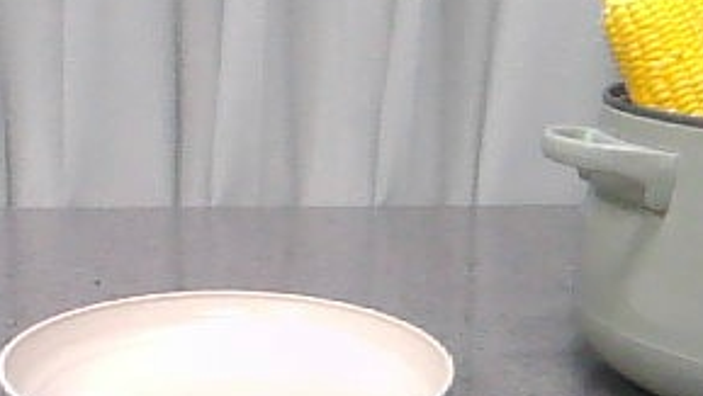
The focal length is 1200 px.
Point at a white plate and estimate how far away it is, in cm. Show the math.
Pixel: (188, 385)
Opposite edges: (3, 386), (448, 386)
Apparent span = 448 - 3 = 445 px
True span: about 19.0 cm
Depth = focal length * true span / apparent span = 1200 * 19.0 / 445 = 51.2 cm
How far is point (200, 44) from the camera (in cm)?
93.7
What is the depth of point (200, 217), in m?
0.92
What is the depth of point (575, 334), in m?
0.66
